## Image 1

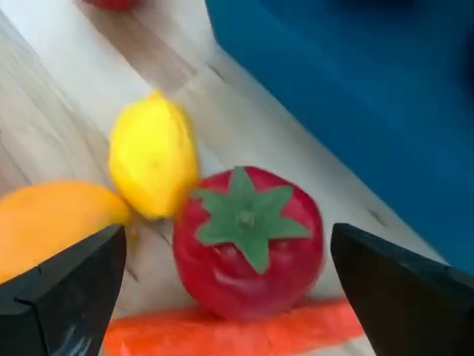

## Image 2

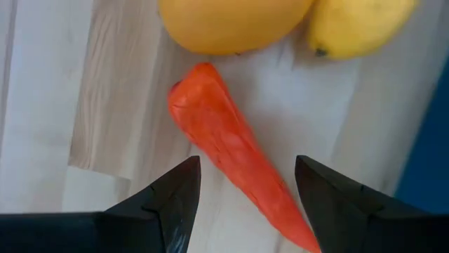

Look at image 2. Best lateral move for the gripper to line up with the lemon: right.
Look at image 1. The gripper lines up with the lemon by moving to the left.
